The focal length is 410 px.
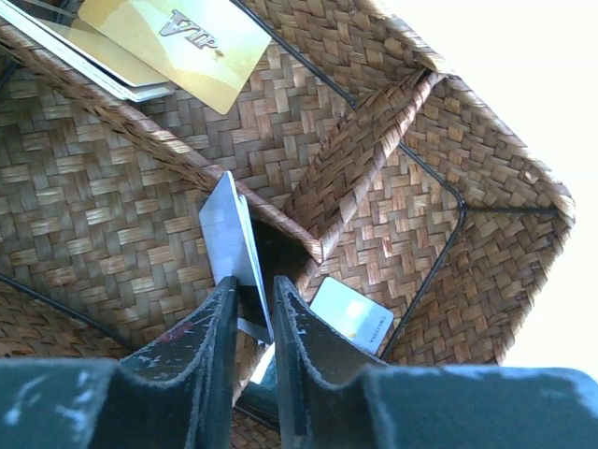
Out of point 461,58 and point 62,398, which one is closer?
point 62,398

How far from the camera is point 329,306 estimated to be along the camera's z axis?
0.820 ft

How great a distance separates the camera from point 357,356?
79 mm

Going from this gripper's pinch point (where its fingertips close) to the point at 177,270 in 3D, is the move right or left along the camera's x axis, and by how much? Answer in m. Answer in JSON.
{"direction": "left", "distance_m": 0.050}

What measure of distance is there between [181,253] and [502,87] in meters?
0.24

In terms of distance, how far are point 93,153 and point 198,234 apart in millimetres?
67

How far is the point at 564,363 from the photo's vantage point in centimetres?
33.5

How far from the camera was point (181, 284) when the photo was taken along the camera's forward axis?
8.53 inches

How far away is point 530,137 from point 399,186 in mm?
116

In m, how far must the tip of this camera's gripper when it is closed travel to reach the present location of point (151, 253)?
0.09

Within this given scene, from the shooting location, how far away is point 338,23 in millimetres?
184

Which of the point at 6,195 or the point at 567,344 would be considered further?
the point at 567,344

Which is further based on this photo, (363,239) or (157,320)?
(363,239)

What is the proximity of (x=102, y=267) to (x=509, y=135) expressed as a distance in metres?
0.21

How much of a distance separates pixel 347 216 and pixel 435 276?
13.3 centimetres

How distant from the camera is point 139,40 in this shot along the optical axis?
0.20 meters

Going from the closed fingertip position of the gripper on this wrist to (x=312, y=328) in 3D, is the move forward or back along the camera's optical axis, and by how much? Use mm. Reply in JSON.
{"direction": "back", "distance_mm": 53}

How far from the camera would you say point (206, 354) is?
7.6 centimetres

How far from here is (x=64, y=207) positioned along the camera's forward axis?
0.19 metres

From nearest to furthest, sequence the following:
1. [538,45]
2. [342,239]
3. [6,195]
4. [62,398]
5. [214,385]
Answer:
[62,398]
[214,385]
[6,195]
[342,239]
[538,45]

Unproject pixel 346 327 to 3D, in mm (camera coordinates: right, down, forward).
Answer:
(29, 65, 255)

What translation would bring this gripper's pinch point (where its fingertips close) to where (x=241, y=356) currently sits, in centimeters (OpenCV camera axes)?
(-0.6, 2.9, 0.6)

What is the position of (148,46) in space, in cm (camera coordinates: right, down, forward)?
(-7.8, -9.2, 20.2)

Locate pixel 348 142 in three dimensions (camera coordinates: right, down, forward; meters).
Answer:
(0.024, -0.041, 0.205)

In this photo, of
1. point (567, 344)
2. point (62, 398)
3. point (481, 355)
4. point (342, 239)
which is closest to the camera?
point (62, 398)

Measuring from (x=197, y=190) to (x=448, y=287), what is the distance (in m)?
0.16

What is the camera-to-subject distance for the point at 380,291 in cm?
26.5
